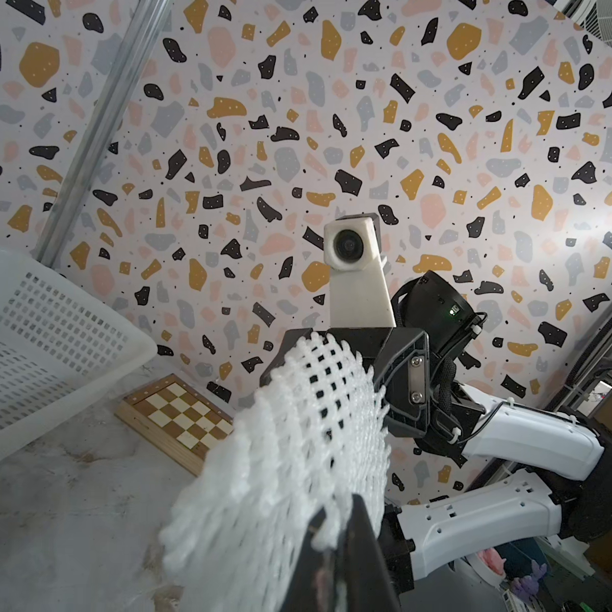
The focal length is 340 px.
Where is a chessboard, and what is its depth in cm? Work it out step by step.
Position in the image: (169, 413)
Edge pixels: (154, 445), (196, 390)
Size in the image = √((196 − 154)² + (445 − 390)²) = 69 px
True size ≈ 11.1 cm
Distance from the camera = focal length × true size ÷ size in the image = 340 × 11.1 ÷ 69 = 54.7 cm
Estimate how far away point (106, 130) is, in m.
0.66
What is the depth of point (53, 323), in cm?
49.0
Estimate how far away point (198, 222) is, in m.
0.70
